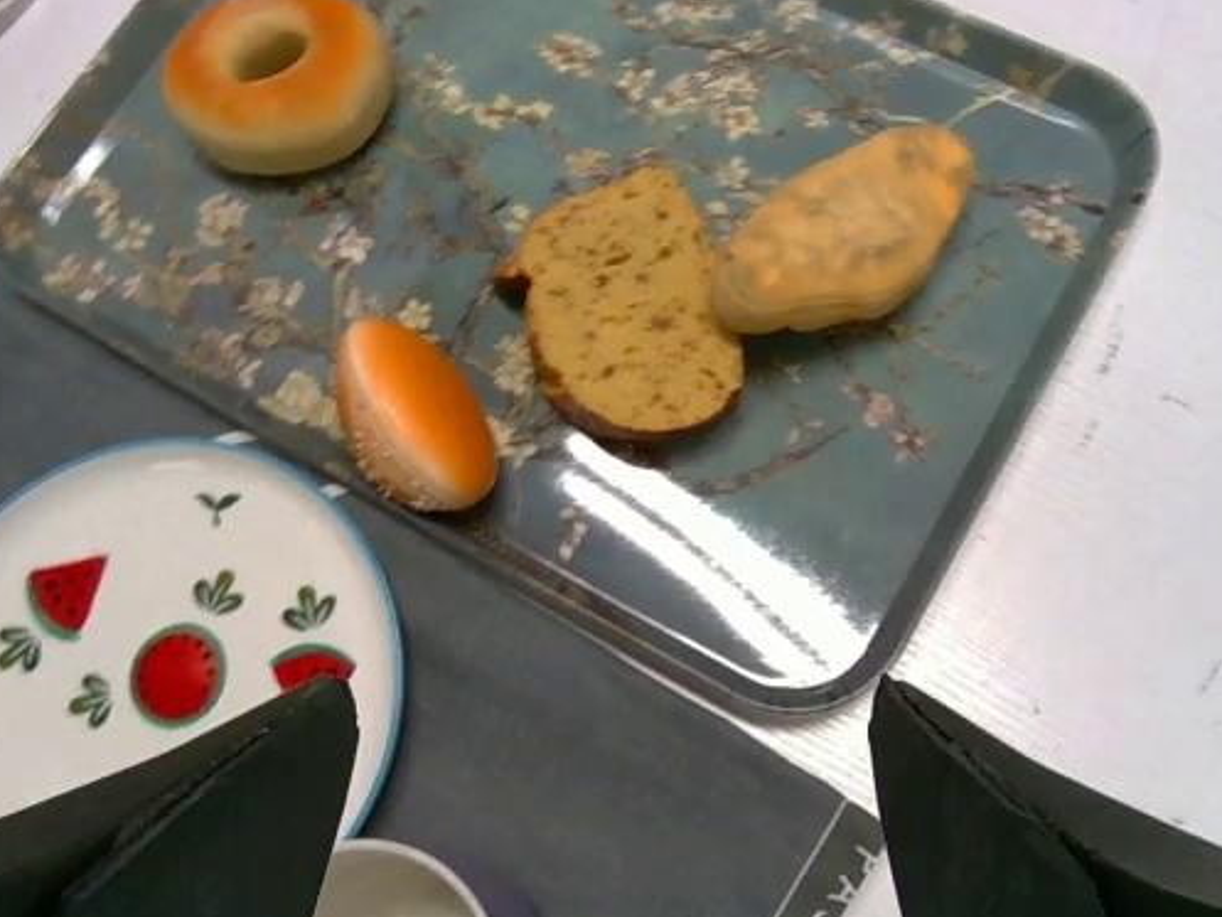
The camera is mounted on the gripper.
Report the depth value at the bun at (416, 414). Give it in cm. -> Around 35.0 cm.
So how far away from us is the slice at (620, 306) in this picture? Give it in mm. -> 378 mm or so.
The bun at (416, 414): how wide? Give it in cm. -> It's about 5.1 cm across.
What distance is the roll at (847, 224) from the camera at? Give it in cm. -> 35.8 cm from the camera.
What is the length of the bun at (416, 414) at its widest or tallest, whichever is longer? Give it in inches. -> I'd guess 3.1 in.
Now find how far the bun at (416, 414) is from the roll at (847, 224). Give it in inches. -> Just about 6.9 in.
